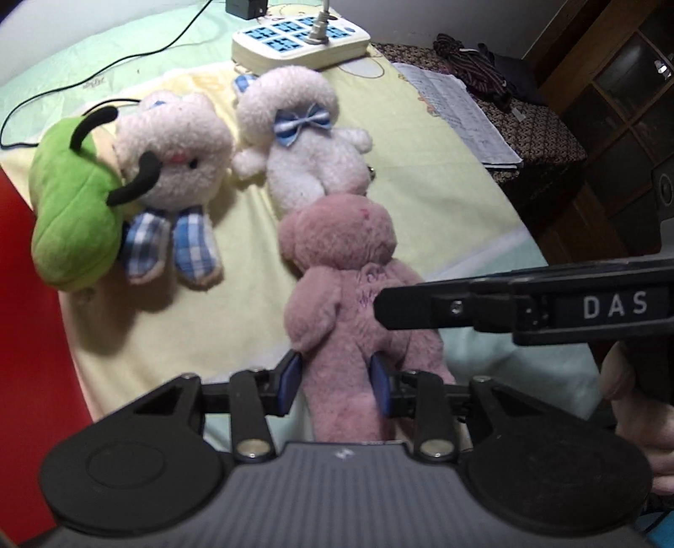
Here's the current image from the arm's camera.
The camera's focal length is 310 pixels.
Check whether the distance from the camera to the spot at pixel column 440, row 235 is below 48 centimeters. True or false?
true
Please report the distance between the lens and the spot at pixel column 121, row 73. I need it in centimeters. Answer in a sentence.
In this image, the depth of the spot at pixel column 121, row 73 is roughly 24.1 centimeters.
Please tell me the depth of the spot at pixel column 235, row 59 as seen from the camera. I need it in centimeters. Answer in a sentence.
The spot at pixel column 235, row 59 appears at a camera distance of 27.8 centimeters.
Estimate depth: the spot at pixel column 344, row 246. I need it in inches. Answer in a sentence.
Looking through the camera, the spot at pixel column 344, row 246 is about 6.8 inches away.
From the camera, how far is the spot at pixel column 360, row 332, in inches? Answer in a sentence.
From the viewpoint of this photo, the spot at pixel column 360, row 332 is 5.9 inches away.
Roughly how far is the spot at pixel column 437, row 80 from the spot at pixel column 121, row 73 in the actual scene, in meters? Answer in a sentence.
Measured in 3D, the distance from the spot at pixel column 437, row 80 to the spot at pixel column 121, row 73 is 0.632 meters.
